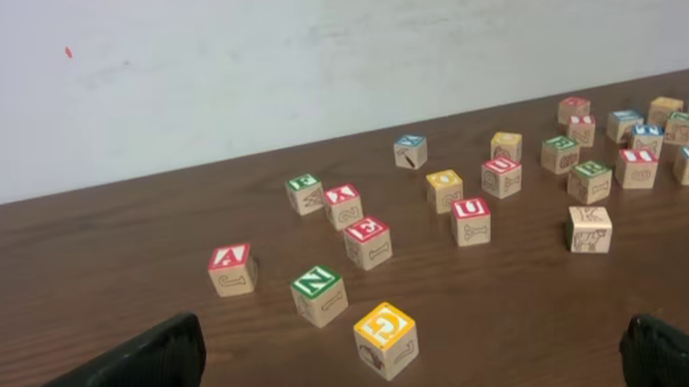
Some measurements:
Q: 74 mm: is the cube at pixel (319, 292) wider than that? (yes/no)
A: No.
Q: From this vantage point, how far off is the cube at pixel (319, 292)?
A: 309 mm.
